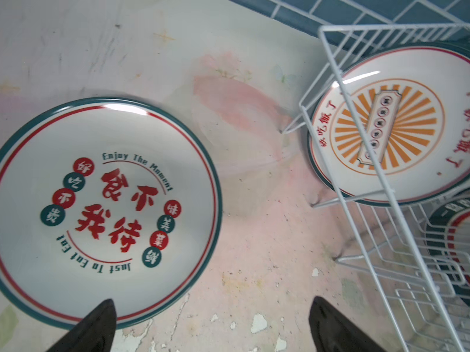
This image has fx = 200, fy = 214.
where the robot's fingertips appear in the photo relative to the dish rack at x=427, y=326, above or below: Above
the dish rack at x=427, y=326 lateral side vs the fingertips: Right
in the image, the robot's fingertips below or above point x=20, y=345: Above
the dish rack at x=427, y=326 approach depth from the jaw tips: 4.6 in
